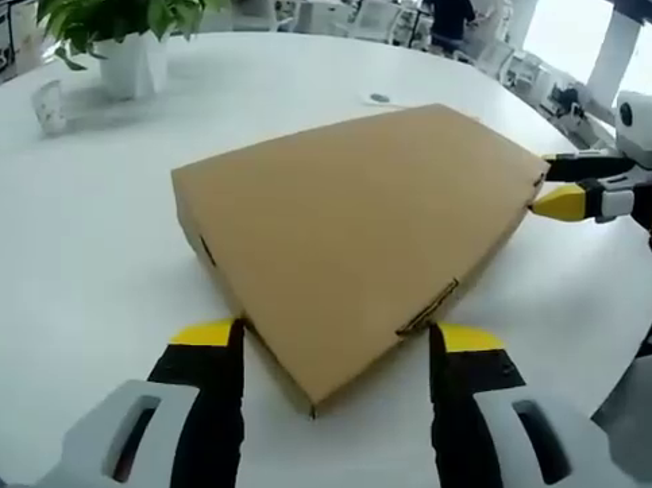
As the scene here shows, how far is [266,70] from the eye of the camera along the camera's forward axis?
0.51m

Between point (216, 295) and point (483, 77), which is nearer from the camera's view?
point (216, 295)

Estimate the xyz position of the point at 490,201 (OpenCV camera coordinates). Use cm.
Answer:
(10.6, -2.4, 16.1)

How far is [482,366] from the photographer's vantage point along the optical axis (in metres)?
0.08

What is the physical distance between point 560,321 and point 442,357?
25.7 cm

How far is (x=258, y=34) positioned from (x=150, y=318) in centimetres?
94.0

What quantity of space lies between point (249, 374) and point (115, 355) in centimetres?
10.4

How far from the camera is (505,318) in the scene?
0.23 m

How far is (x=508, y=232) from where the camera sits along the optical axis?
0.16 metres

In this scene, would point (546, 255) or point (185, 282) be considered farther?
point (546, 255)

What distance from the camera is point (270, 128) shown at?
0.36 meters

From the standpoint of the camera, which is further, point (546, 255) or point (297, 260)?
point (546, 255)

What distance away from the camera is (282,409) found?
0.16 metres

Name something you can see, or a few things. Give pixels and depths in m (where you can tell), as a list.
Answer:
- white table (38, 255)
- shoe box (354, 247): 0.126 m

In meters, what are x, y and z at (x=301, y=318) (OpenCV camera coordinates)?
(-0.009, 0.028, 0.102)

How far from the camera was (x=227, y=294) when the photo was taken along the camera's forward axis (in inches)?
4.91

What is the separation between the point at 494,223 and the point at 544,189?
371 mm

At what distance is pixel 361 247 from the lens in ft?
0.41
